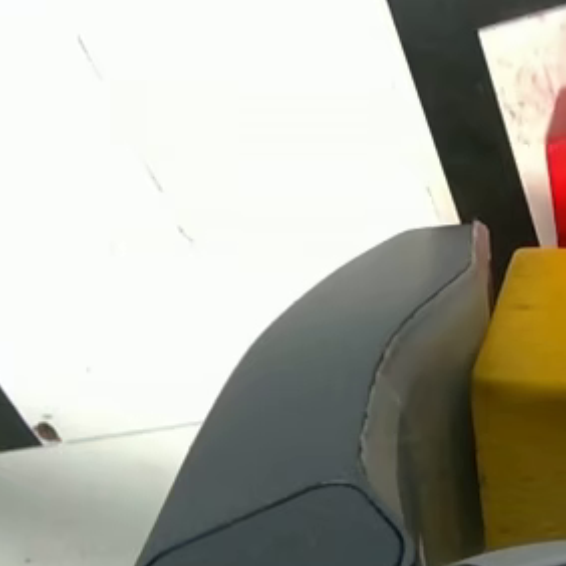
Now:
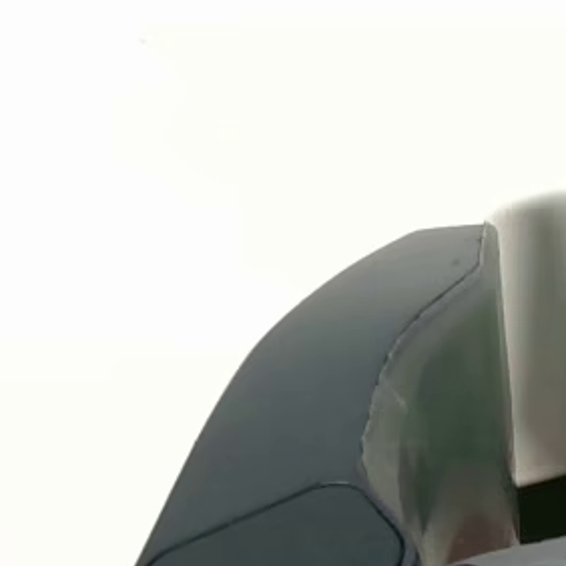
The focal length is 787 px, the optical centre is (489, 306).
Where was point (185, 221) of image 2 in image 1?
out of view
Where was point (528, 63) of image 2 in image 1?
out of view
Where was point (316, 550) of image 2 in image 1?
on the gripper
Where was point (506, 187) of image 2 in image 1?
out of view
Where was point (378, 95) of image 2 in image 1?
out of view
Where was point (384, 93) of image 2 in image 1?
out of view
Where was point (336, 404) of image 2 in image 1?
on the gripper
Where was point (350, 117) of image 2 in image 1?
out of view
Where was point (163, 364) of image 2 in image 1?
out of view
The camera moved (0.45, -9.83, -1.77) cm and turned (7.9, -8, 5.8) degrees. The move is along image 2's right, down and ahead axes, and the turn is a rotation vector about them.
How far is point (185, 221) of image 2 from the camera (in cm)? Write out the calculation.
Same point in image 1: out of view, so can't triangulate
Estimated depth ≈ 18.6 cm
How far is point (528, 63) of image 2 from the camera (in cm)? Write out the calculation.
Same point in image 1: out of view, so can't triangulate
Estimated depth ≈ 15.3 cm
